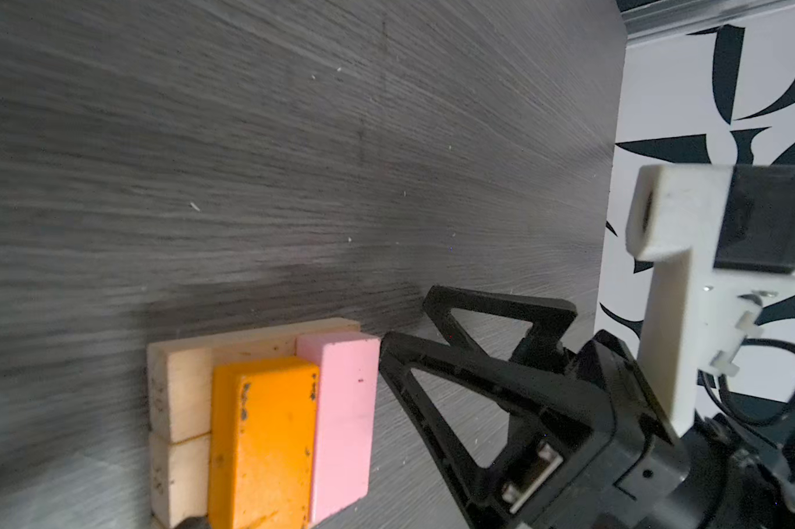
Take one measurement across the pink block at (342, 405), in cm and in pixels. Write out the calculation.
True span ≈ 6.3 cm
Opposite edges: (337, 333), (349, 504)
Span in the image = √((349 − 337)² + (504 − 333)²) = 171 px
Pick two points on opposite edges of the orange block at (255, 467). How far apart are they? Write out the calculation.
True span ≈ 3.1 cm
Opposite edges: (210, 466), (311, 470)
Span in the image = √((311 − 210)² + (470 − 466)²) = 101 px
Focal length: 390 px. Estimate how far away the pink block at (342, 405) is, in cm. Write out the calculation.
Distance = focal length × true span ÷ span in the image = 390 × 6.3 ÷ 171 = 14.4 cm
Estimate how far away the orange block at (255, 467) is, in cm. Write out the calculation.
Distance = focal length × true span ÷ span in the image = 390 × 3.1 ÷ 101 = 12.0 cm
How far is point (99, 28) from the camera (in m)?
0.096
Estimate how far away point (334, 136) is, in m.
0.157
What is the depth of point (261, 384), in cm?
11.2
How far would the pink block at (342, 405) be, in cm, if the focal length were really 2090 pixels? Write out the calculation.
Distance = focal length × true span ÷ span in the image = 2090 × 6.3 ÷ 171 = 77.0 cm
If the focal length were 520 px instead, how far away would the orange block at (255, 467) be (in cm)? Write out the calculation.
Distance = focal length × true span ÷ span in the image = 520 × 3.1 ÷ 101 = 16.0 cm
